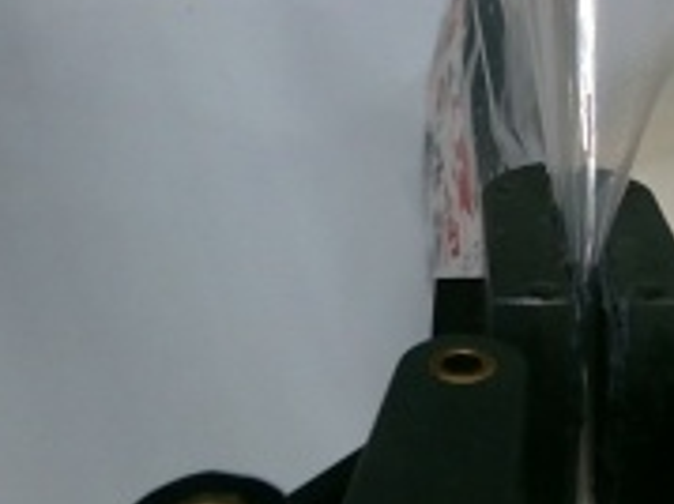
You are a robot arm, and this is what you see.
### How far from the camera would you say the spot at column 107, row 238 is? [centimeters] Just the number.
41.0

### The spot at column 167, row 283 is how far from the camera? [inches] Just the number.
15.5

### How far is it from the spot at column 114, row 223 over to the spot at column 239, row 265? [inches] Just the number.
2.6

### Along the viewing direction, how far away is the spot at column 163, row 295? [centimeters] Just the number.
39.3

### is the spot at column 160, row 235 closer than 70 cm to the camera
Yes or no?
Yes.

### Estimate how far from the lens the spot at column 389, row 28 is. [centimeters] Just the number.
43.4

